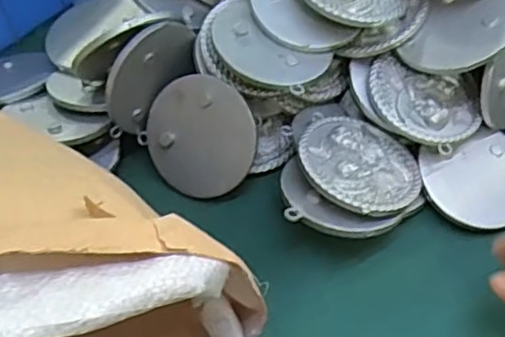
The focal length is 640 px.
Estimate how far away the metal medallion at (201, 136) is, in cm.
39.7
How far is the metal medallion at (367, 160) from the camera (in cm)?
37.3
